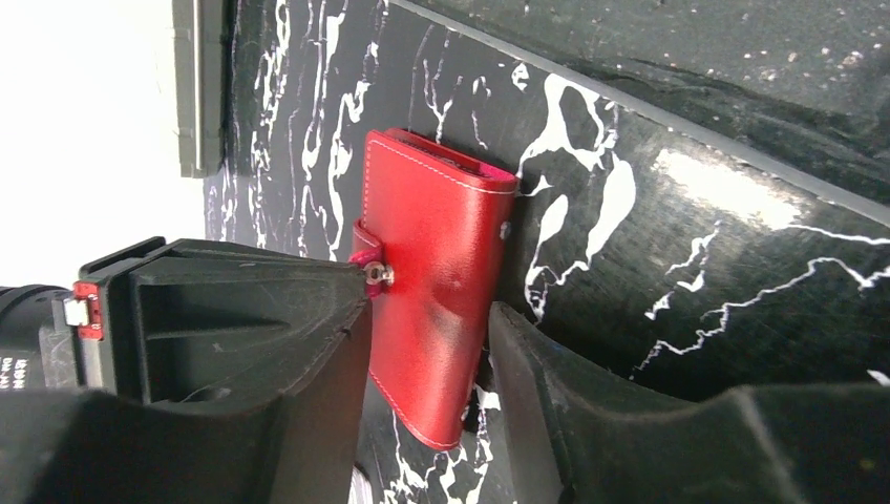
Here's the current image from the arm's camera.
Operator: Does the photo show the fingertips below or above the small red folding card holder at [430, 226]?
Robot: Below.
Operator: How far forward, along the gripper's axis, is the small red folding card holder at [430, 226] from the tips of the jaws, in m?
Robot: 0.02 m.
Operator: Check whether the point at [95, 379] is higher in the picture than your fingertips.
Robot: No.
